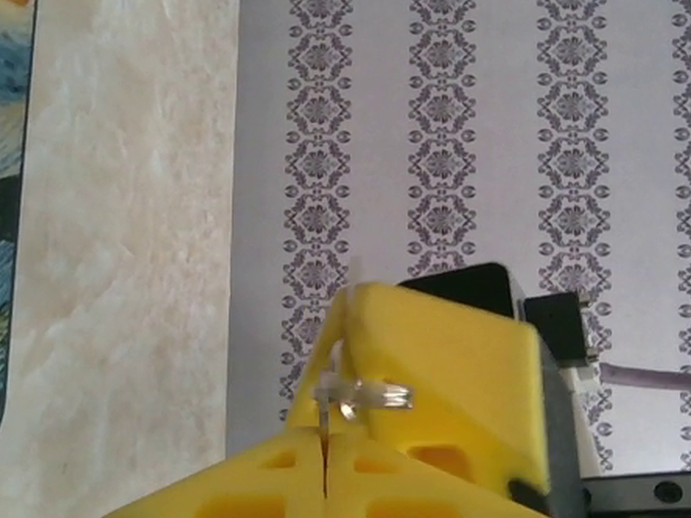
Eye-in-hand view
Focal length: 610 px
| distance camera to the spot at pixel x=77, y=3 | 294 mm |
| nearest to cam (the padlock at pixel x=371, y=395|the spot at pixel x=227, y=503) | The spot at pixel x=227, y=503 |
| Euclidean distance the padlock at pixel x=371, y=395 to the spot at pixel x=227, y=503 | 32 mm |
